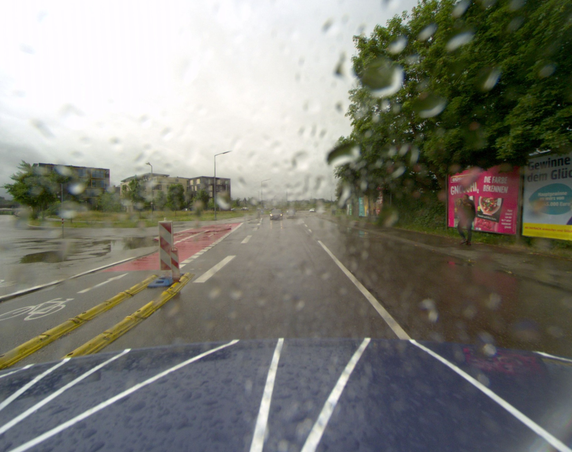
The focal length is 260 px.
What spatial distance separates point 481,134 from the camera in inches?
323

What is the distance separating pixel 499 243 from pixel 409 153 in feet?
19.9

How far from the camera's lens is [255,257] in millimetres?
8459

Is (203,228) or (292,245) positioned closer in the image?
(292,245)

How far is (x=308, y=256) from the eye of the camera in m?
8.52

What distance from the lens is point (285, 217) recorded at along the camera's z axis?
134ft

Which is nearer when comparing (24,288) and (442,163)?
(24,288)

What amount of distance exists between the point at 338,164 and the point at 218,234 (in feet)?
30.1

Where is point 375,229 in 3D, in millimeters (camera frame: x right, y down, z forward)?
(5933, 217, 17214)

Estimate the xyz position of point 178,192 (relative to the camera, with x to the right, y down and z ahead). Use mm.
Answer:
(-22291, -6862, 52277)

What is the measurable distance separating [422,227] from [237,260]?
10.9 m

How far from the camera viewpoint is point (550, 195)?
25.2 ft

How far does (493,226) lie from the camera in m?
9.76

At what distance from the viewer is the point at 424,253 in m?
9.46

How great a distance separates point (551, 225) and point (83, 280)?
12900mm

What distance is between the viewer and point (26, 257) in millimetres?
9468

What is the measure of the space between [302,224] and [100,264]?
1768cm

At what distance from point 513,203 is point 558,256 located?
2340 mm

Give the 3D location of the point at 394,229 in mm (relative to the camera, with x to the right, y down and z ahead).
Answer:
(7063, 188, 16911)

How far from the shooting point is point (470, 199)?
10.9 metres

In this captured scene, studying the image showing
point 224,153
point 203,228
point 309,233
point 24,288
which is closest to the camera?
point 24,288

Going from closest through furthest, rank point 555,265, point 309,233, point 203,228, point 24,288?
1. point 24,288
2. point 555,265
3. point 309,233
4. point 203,228

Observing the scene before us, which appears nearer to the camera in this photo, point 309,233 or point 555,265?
point 555,265
